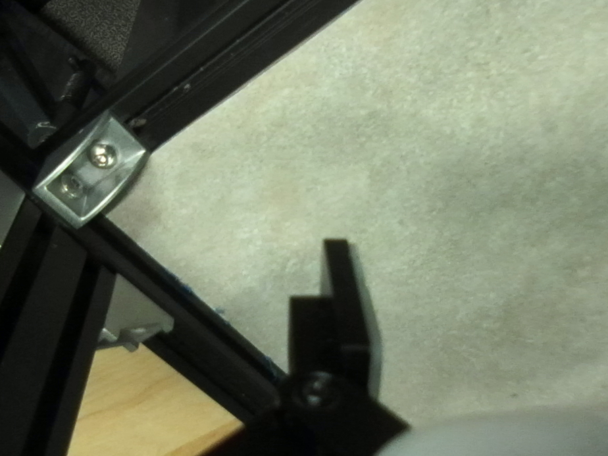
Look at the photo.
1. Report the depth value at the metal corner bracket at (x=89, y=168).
223 mm.
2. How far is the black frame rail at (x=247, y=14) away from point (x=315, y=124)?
41 mm.
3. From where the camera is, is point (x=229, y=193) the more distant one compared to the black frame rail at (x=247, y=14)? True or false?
True.
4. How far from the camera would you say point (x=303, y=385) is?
107 mm.
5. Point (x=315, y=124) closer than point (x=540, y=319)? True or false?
True.
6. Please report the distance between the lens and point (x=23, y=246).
199 mm.
